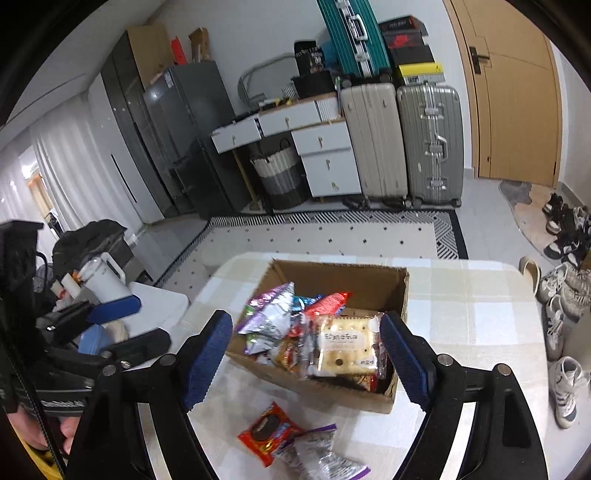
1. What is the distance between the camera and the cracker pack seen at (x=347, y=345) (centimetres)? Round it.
About 22cm.
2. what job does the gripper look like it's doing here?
It looks like it's moving packaged snacks into or out of a cardboard box on the table.
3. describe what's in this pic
A gripper with blue-padded fingers is over a table with an open cardboard box of wrapped snacks and a couple of loose packs, in a room with suitcases, white drawers, a dark fridge, shoes and a wooden door.
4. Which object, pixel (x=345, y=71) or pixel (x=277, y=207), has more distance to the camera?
Pixel (x=277, y=207).
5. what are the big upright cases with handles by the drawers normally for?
They're suitcases, used for carrying clothes and belongings when travelling.
